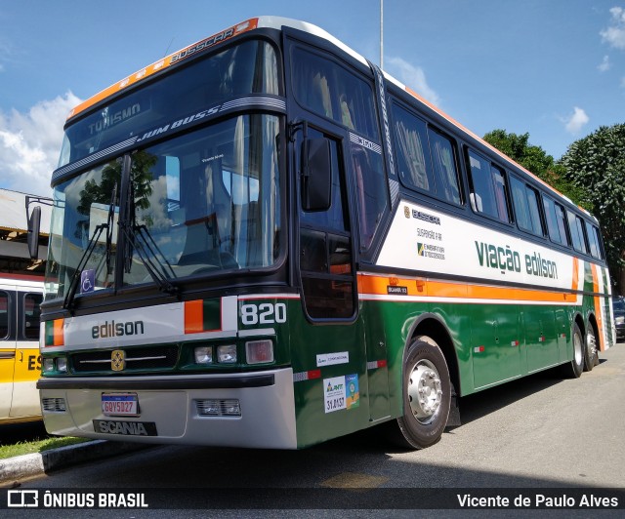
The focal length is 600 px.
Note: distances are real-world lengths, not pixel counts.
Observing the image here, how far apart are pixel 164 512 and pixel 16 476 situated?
1923 mm

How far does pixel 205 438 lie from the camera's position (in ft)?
13.1

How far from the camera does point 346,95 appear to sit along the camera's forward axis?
5.12 metres

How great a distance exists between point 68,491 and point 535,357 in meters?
6.54

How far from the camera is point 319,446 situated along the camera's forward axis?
613cm

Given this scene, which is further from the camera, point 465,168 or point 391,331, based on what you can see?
point 465,168

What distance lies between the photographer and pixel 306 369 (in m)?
4.06

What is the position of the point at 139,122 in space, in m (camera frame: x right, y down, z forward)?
(-1.41, -1.12, 4.88)

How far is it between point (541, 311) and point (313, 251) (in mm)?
6080

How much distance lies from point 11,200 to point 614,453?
14.1 m

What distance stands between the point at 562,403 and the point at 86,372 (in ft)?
21.7

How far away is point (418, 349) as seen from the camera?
558 cm

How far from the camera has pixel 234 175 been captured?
414cm

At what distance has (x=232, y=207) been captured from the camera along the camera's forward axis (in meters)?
4.10

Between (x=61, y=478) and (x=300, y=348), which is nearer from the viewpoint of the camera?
(x=300, y=348)

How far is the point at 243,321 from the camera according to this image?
12.7 feet

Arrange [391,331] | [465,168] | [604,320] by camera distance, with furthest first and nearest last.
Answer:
[604,320]
[465,168]
[391,331]

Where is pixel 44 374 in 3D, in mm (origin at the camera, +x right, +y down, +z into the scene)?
(-2299, 984, 5141)

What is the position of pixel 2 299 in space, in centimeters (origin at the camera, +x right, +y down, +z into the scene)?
(-421, 54, 813)

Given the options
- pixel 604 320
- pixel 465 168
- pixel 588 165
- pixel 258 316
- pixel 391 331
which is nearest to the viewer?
pixel 258 316

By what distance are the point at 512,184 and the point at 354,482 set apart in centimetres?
580

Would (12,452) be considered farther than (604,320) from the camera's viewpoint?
No

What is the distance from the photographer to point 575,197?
31.2m
